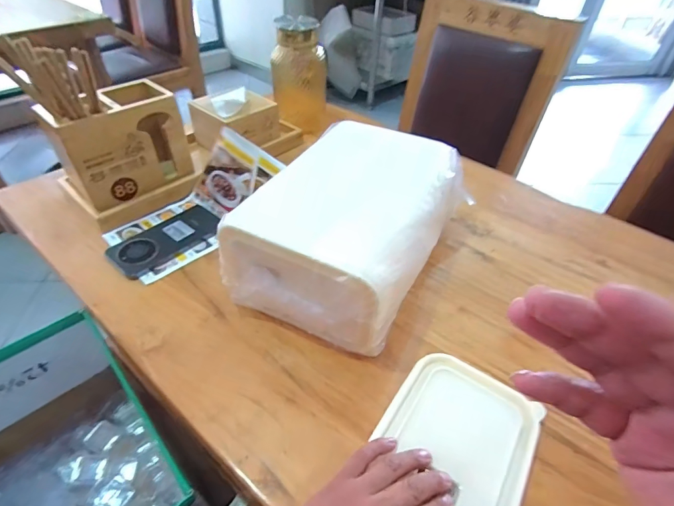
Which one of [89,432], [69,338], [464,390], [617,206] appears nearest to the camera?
[464,390]

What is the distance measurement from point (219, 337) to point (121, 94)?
1.409 ft

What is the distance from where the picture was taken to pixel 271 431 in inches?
15.25

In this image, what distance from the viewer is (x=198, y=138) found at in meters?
0.775

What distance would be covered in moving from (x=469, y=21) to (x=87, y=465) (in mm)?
1328

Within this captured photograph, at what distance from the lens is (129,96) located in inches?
24.23

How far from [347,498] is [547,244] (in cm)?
50.8

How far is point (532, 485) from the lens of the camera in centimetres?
36.6

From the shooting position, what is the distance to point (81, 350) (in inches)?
22.08

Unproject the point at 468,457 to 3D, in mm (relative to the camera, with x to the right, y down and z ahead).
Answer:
(125, 194, 362)

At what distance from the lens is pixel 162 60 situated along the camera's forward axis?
2332mm

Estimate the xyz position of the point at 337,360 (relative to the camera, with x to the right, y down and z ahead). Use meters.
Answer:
(0.000, 0.127, 0.449)

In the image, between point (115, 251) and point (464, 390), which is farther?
point (115, 251)

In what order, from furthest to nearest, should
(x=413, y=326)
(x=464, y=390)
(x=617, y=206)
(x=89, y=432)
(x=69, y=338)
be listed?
(x=617, y=206)
(x=89, y=432)
(x=69, y=338)
(x=413, y=326)
(x=464, y=390)

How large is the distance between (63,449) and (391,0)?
2.777 metres

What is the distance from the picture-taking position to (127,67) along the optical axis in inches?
70.87

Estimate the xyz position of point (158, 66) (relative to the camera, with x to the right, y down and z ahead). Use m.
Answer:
(-1.078, -1.128, 2.332)

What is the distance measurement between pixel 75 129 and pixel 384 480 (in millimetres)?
558

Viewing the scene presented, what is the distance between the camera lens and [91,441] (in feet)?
1.979

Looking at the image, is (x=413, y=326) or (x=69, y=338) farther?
(x=69, y=338)

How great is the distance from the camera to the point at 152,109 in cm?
56.9

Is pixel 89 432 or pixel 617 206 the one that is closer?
pixel 89 432

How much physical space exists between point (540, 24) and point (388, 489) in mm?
1112
